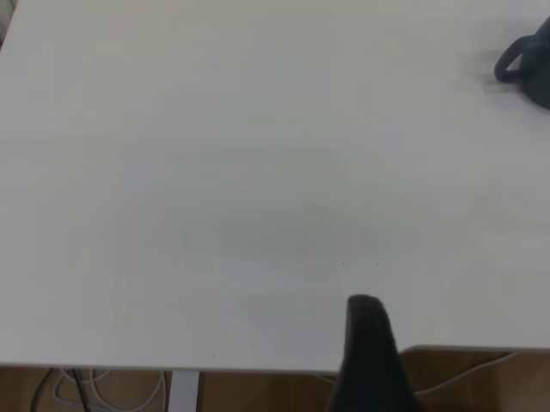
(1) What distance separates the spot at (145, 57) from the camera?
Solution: 23.1 inches.
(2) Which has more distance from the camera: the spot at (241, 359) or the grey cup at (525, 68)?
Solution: The grey cup at (525, 68).
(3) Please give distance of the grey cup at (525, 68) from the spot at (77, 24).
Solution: 19.3 inches.
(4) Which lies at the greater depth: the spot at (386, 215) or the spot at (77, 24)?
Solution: The spot at (77, 24).
